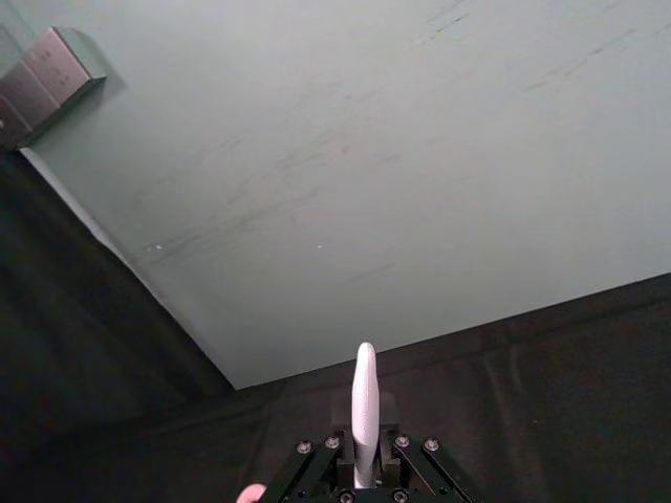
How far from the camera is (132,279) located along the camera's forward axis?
88.3 centimetres

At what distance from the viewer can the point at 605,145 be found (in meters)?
0.601

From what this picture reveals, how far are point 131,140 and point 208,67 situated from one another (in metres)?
0.216

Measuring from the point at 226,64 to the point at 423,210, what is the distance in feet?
1.307

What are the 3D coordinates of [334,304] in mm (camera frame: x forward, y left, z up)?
(845, 0, -107)

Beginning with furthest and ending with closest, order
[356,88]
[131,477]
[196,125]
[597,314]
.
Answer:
1. [196,125]
2. [356,88]
3. [131,477]
4. [597,314]

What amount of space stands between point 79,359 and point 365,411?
89.7 centimetres

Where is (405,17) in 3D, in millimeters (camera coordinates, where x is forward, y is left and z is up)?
(574, -98, 329)

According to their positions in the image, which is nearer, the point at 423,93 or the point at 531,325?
the point at 531,325

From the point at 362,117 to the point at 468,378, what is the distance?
436 millimetres

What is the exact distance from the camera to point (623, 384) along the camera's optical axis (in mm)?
303

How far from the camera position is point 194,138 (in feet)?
2.390

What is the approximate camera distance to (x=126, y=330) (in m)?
0.892

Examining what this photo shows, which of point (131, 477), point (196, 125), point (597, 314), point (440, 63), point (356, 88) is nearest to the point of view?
point (597, 314)

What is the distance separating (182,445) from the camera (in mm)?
530

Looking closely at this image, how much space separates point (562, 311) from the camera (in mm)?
385

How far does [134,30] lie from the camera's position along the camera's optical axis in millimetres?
654

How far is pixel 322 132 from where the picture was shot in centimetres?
67.8

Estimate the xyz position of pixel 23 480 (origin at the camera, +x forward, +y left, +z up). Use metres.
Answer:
(0.692, 0.525, -0.386)

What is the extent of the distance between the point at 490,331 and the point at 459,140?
1.128ft

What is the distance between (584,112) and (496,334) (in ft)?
1.279

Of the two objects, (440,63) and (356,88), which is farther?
(356,88)

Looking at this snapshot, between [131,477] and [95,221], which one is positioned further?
[95,221]
